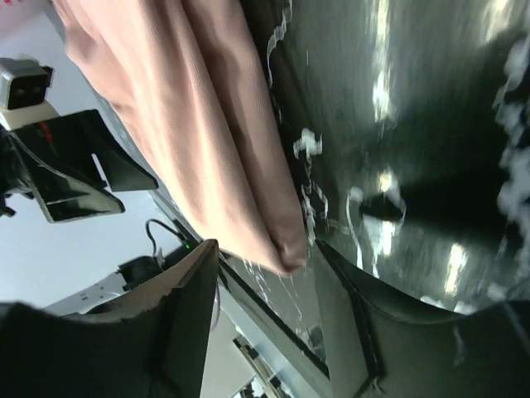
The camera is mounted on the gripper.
Input: how far do the fingers have to go forward to get to the pink cloth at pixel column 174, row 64
(Unit: cm) Leave out the unit.
Output: 4.4
Input: How much do the fingers need to go left or right to get in line with the pink cloth, in cm?
Output: 3.6 left
